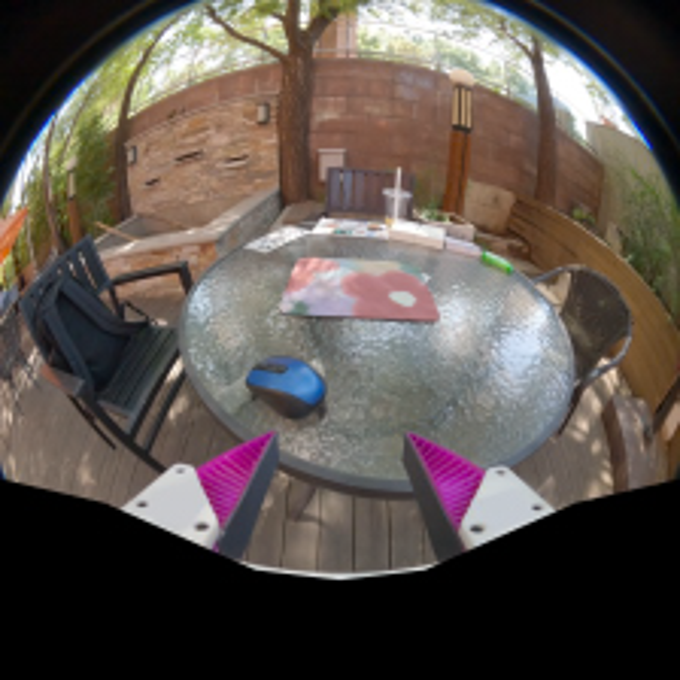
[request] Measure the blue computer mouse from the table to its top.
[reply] It stands 3.3 cm high.
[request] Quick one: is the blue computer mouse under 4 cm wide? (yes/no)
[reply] No
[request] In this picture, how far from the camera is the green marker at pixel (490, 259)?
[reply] Estimated at 59.7 cm.
